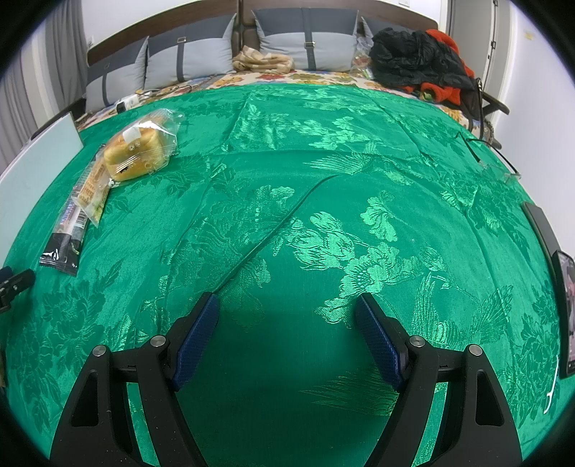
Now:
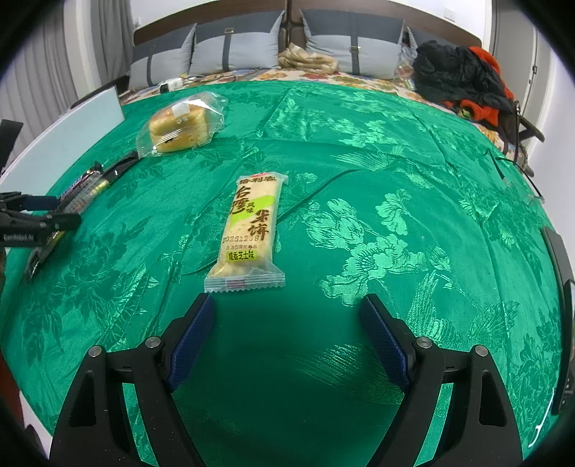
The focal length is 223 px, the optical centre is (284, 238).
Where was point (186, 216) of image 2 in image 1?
[161, 253]
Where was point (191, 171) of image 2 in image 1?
[157, 200]
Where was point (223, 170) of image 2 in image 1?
[192, 195]
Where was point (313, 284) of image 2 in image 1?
[312, 312]
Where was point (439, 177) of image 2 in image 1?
[417, 171]
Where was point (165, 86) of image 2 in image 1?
[122, 105]
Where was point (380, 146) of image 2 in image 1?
[352, 145]
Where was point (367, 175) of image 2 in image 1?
[345, 181]
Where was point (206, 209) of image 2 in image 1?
[180, 243]
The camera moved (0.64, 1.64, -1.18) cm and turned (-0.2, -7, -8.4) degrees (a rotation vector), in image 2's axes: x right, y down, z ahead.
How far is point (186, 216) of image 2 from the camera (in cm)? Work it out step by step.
Match in image 1: (161, 253)
Lens distortion: too large to triangulate
Estimated depth: about 16.2 cm
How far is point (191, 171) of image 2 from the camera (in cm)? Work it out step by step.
Match in image 1: (157, 200)
Lens distortion: too large to triangulate
Estimated depth: about 20.1 cm
